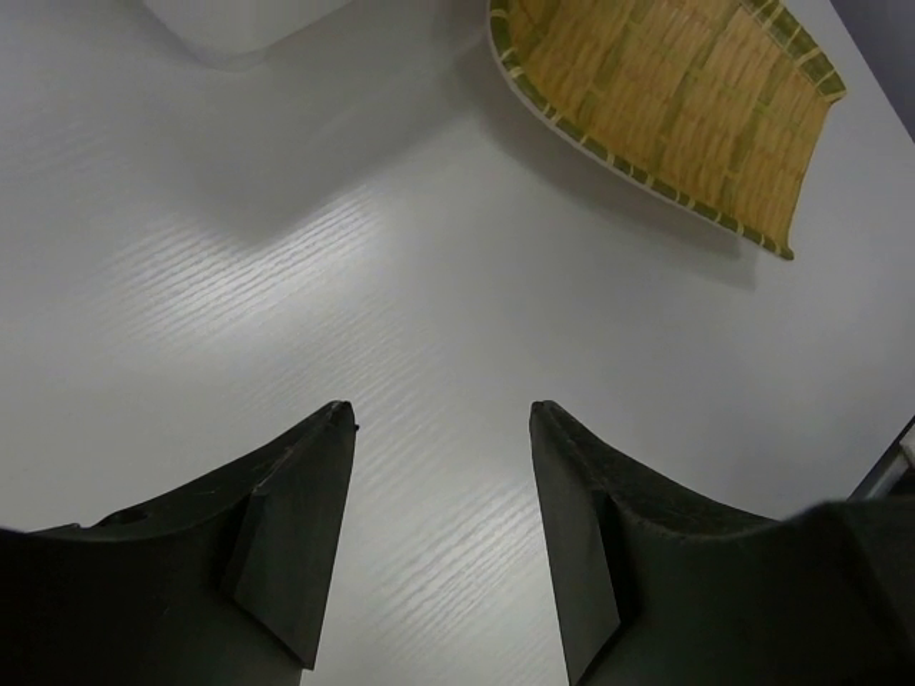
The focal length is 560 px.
(1) Measured only along the gripper's pointing direction, how far away from the fingertips is the tan woven bamboo fan-shaped plate near 704,99? (Unit: cm) A rough figure will do.
Solution: 23
(2) Sideways, where's the tan woven bamboo fan-shaped plate near 704,99 compared to the fingertips? (Unit: cm) A rough figure will do.
Solution: right by 15
